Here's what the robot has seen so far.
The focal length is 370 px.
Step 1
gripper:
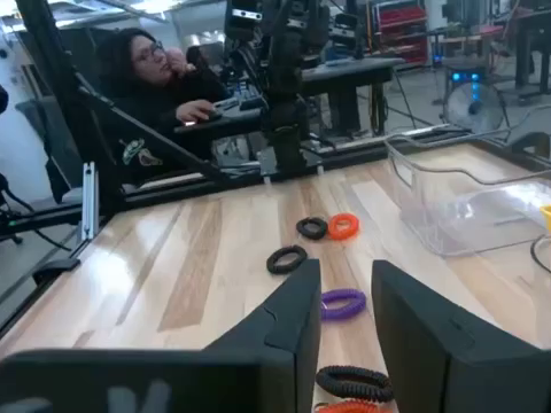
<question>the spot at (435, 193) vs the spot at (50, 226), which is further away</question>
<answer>the spot at (50, 226)</answer>
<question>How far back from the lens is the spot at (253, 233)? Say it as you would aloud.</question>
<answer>fifty-five centimetres</answer>
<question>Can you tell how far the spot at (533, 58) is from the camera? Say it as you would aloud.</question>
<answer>three hundred sixty-five centimetres</answer>
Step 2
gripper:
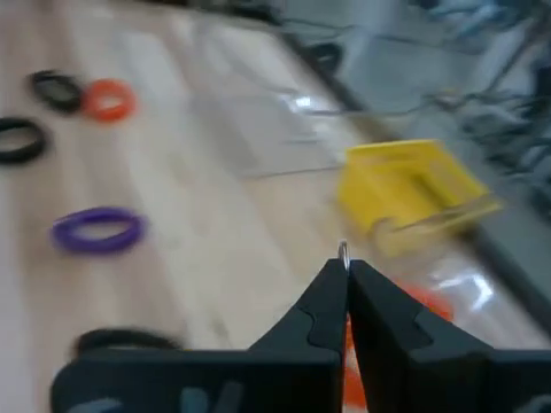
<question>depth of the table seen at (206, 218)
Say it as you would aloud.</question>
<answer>thirty-two centimetres</answer>
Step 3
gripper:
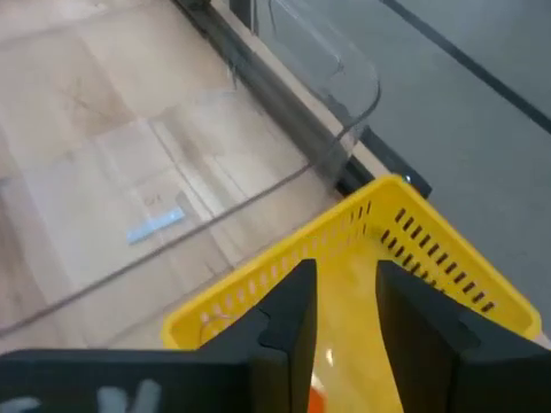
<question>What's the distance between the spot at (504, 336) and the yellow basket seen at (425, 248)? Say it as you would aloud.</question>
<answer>sixteen centimetres</answer>
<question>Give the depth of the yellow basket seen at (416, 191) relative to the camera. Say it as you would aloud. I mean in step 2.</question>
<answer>forty-three centimetres</answer>
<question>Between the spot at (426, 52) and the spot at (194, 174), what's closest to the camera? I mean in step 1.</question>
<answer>the spot at (194, 174)</answer>
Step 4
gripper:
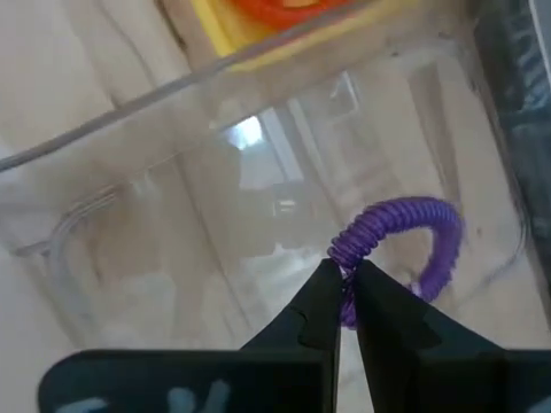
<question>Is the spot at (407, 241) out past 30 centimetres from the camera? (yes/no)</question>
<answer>no</answer>
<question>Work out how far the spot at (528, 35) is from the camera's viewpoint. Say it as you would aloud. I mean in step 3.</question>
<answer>one hundred seventy-one centimetres</answer>
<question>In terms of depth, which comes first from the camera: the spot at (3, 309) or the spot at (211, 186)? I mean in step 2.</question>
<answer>the spot at (3, 309)</answer>
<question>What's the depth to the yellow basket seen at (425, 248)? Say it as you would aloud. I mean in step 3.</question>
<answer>twenty-one centimetres</answer>
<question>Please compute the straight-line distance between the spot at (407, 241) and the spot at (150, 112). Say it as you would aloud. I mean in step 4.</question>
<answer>fourteen centimetres</answer>
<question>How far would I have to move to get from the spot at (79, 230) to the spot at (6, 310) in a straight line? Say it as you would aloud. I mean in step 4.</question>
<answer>four centimetres</answer>
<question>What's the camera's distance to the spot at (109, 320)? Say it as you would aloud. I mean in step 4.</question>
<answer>seventeen centimetres</answer>
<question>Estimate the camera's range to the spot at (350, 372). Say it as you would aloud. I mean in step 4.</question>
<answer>twenty centimetres</answer>
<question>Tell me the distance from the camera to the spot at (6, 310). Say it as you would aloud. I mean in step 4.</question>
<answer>sixteen centimetres</answer>
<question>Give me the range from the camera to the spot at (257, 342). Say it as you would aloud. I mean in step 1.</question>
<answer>six centimetres</answer>
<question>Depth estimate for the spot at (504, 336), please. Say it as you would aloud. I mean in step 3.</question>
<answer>six centimetres</answer>
